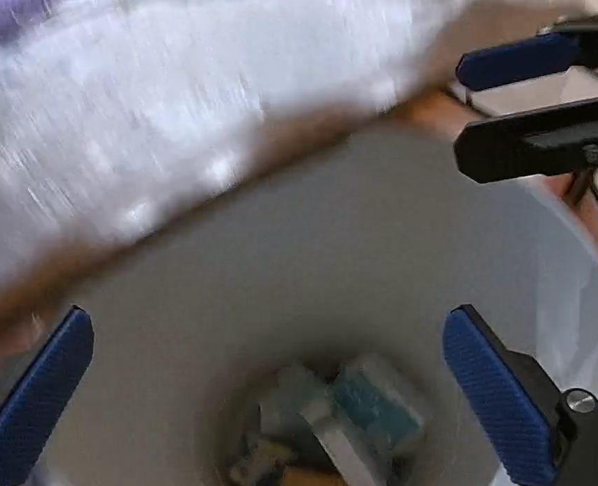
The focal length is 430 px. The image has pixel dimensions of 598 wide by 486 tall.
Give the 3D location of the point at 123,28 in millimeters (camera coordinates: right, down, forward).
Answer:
(-115, -140, 240)

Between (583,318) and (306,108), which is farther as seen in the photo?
(583,318)

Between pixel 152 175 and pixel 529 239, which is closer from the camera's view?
pixel 152 175

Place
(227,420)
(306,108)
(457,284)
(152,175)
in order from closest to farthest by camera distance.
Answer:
(152,175) → (306,108) → (457,284) → (227,420)

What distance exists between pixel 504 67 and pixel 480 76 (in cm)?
1.2

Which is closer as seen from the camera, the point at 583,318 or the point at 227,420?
the point at 583,318

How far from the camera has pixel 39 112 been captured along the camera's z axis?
178 millimetres

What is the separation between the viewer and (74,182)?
0.15 meters

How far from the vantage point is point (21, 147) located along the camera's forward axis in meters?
0.16

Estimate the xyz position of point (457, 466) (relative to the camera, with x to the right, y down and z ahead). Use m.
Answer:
(0.125, 0.175, 0.284)

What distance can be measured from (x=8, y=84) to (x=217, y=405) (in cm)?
29.5

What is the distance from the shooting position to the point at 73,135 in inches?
6.50

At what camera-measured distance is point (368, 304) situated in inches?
14.06

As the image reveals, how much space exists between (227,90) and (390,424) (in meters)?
0.30

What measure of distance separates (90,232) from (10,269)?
0.106ft

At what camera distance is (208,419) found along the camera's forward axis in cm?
33.6

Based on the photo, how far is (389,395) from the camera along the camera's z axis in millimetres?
361

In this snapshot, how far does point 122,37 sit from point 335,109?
0.15m

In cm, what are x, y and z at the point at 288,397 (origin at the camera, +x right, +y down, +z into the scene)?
(-0.8, 13.8, 36.4)

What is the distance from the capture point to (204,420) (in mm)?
328

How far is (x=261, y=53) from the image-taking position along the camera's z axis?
0.686 feet

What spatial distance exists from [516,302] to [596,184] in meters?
1.13

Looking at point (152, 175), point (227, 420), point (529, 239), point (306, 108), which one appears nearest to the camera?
point (152, 175)
